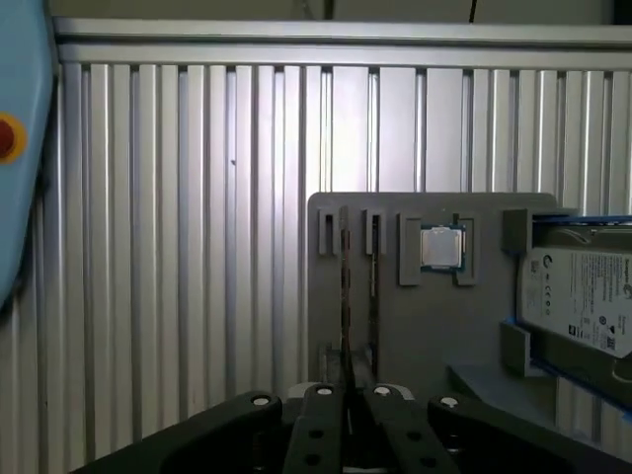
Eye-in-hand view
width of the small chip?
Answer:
The breadth of the small chip is about 3.3 cm.
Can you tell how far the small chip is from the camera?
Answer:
In this image, the depth of the small chip is roughly 31.0 cm.
